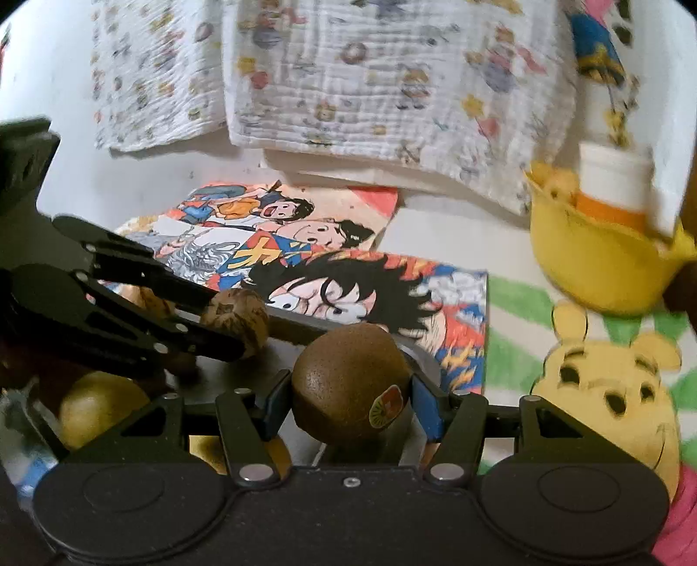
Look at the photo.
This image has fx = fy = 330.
Considering only the image's vertical axis, the way the yellow bowl at (610, 268) lies from the brown kiwi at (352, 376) is up.
In this picture, the yellow bowl at (610, 268) is positioned, with respect to the brown kiwi, to the right.
the depth move for the yellow bowl at (610, 268) to reach the brown kiwi, relative to the camera, is closer
